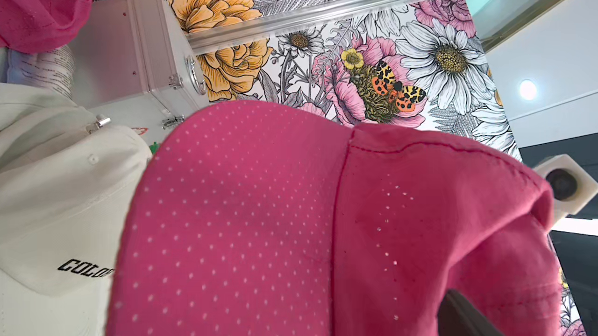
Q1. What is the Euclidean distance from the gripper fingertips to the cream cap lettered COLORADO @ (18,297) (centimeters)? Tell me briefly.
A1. 30.5 cm from the fingertips.

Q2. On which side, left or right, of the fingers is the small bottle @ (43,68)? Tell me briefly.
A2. Confirmed: left.

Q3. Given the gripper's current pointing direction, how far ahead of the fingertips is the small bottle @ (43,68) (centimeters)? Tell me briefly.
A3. 30.6 cm forward.

